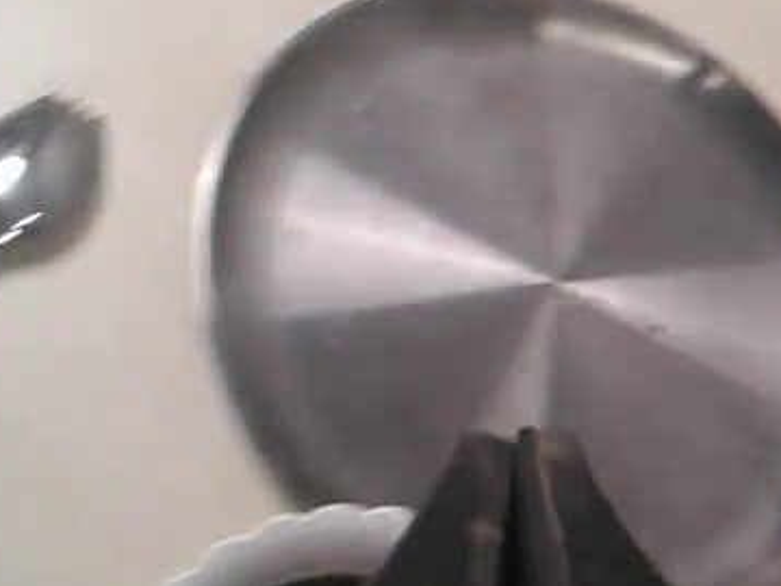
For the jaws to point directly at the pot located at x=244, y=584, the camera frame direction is down.
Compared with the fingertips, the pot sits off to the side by 6.7 cm left.
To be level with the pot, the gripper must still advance 11.9 cm.
